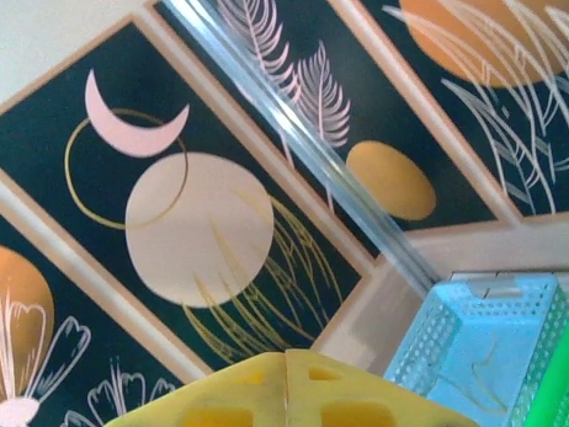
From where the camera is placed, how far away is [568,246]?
699 millimetres

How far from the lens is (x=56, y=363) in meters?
0.674

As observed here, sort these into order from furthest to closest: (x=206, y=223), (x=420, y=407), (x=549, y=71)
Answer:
(x=206, y=223)
(x=549, y=71)
(x=420, y=407)

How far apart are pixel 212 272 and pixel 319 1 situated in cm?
44.3

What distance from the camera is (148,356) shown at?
735mm

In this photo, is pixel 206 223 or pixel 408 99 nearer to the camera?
pixel 408 99

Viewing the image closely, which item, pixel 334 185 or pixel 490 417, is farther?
pixel 334 185

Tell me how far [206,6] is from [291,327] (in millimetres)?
566

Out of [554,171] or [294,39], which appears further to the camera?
[294,39]

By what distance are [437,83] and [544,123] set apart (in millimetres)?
138

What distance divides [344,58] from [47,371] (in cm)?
60.9

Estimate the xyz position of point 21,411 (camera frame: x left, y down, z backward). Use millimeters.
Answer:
(353, 266, -648)

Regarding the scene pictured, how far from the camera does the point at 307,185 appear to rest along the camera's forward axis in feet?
2.944

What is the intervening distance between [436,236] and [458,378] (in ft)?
0.848

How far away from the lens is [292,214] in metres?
0.877

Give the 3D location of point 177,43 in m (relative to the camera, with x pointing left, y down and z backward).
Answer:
(0.180, -0.288, -0.809)

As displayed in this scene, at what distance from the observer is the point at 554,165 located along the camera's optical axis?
0.613 metres

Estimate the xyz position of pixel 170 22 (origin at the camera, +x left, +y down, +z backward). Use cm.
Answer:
(19.2, -32.2, -80.5)

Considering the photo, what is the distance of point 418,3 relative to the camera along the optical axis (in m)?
0.565

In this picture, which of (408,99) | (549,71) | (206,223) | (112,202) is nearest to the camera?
(549,71)

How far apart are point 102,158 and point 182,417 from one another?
722mm

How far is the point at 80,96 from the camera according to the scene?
0.726m

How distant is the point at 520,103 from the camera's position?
580 millimetres
